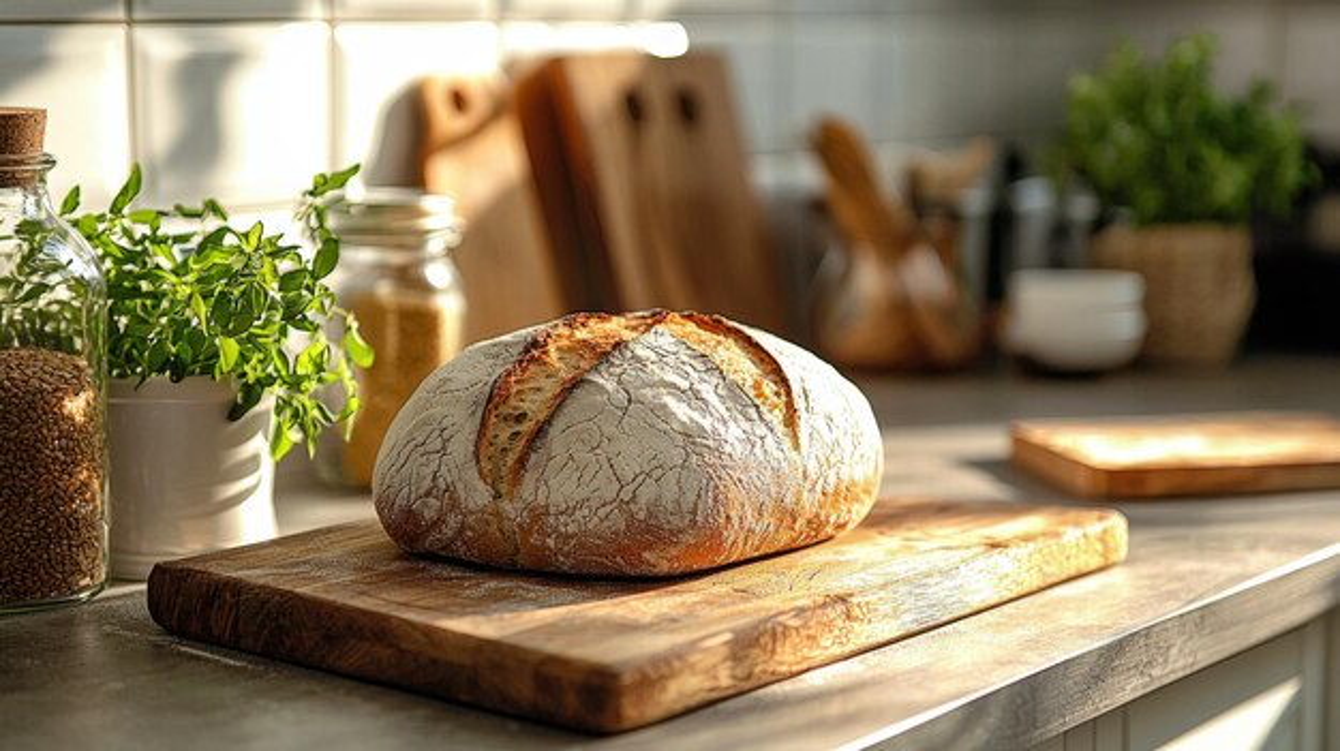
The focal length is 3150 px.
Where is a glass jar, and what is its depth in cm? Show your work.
Location: (392, 311)
Endpoints: (364, 486), (412, 191)
Size in the image = sqrt((412 - 364)^2 + (486 - 191)^2) = 299 px
True size: about 17.1 cm
Depth = focal length * true size / size in the image = 3150 * 17.1 / 299 = 180.2 cm
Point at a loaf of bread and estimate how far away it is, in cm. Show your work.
Location: (626, 448)
Endpoints: (377, 461), (878, 435)
Size in the image = sqrt((878 - 377)^2 + (461 - 435)^2) = 502 px
True size: about 24.3 cm
Depth = focal length * true size / size in the image = 3150 * 24.3 / 502 = 152.5 cm
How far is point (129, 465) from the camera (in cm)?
160.1
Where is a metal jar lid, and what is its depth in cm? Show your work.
Location: (394, 217)
Endpoints: (326, 212), (463, 223)
Size in the image = sqrt((463 - 326)^2 + (223 - 212)^2) = 137 px
True size: about 7.8 cm
Depth = focal length * true size / size in the image = 3150 * 7.8 / 137 = 179.3 cm
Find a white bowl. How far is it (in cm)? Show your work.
Location: (1075, 289)
Endpoints: (1009, 287), (1144, 289)
Size in the image = sqrt((1144 - 1009)^2 + (289 - 287)^2) = 135 px
True size: about 9.8 cm
Depth = focal length * true size / size in the image = 3150 * 9.8 / 135 = 228.7 cm
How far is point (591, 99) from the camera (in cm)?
210.3
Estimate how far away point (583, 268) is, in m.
2.160
